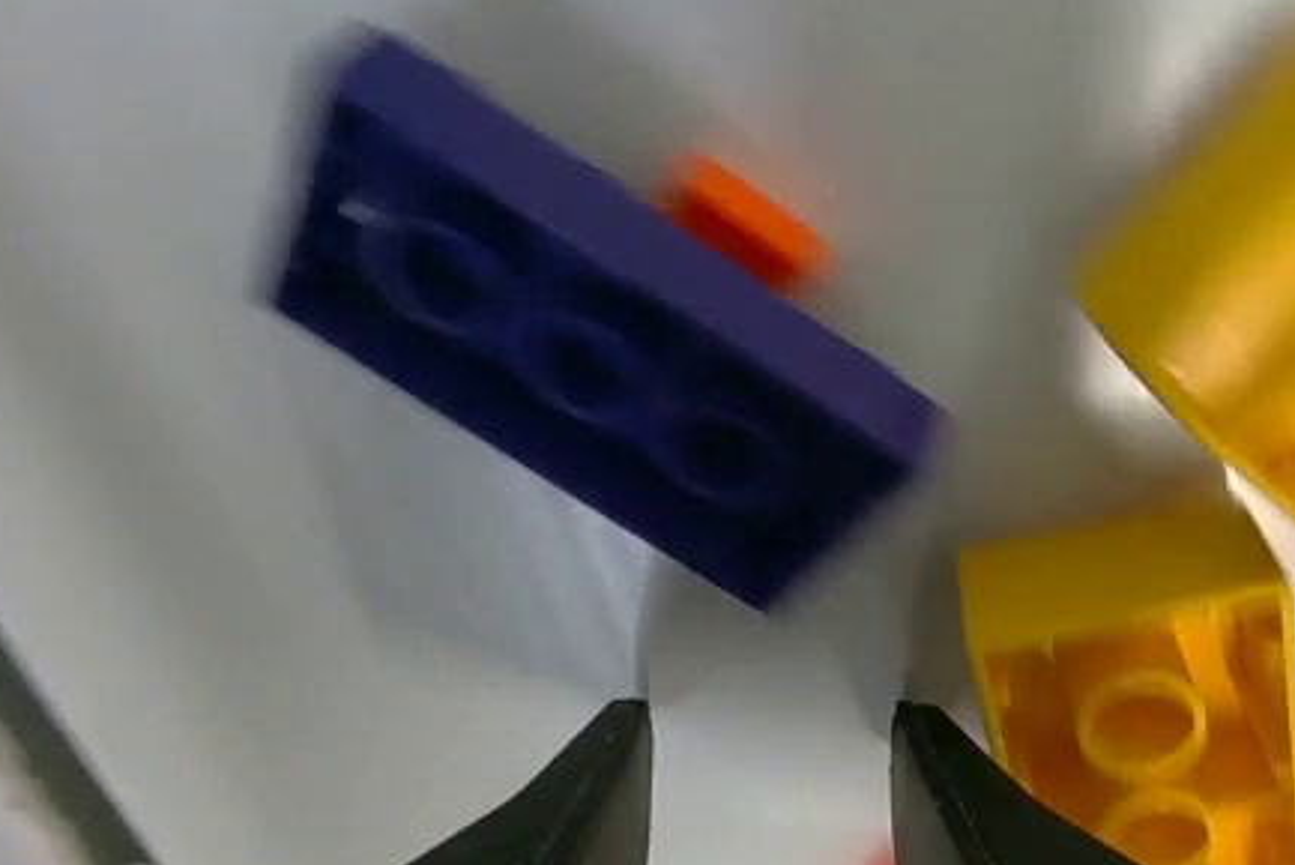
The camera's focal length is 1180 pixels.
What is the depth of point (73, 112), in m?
0.12
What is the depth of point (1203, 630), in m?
0.12
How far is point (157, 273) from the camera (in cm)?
12.9
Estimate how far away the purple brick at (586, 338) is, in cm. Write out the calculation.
Physical size ≈ 6.1 cm
Edges: (314, 157), (857, 519)
Apparent size = √((857 - 314)² + (519 - 157)²) = 653 px
Depth = focal length × physical size / apparent size = 1180 × 6.1 / 653 = 11.0 cm
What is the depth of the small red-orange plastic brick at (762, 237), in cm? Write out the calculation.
Physical size ≈ 1.7 cm
Edges: (676, 176), (812, 274)
Apparent size = √((812 - 676)² + (274 - 176)²) = 168 px
Depth = focal length × physical size / apparent size = 1180 × 1.7 / 168 = 11.9 cm
